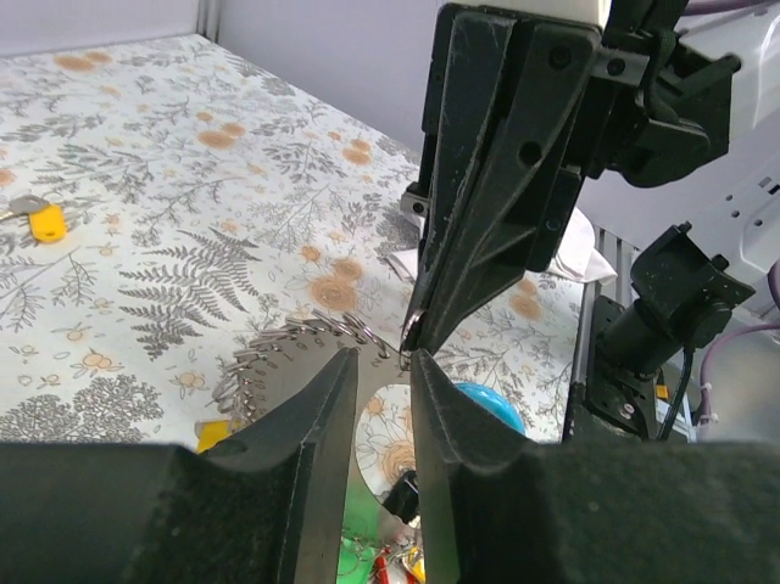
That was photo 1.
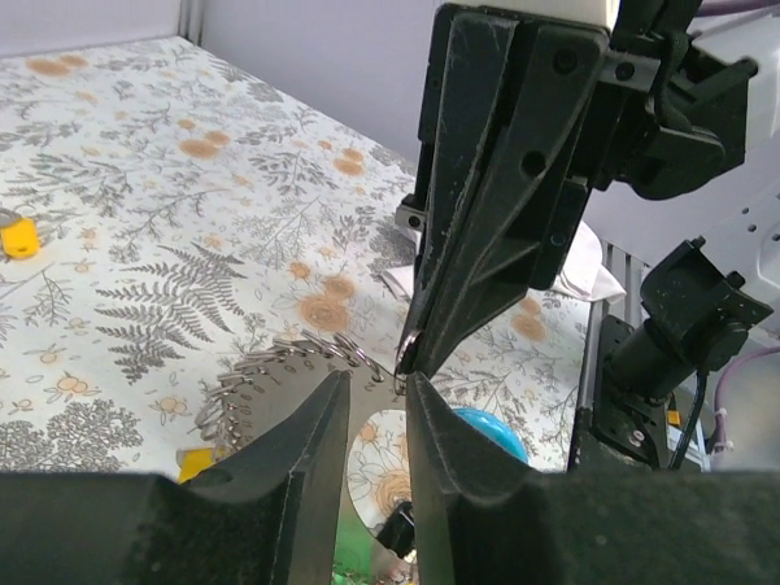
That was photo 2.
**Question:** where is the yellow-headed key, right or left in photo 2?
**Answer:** Left

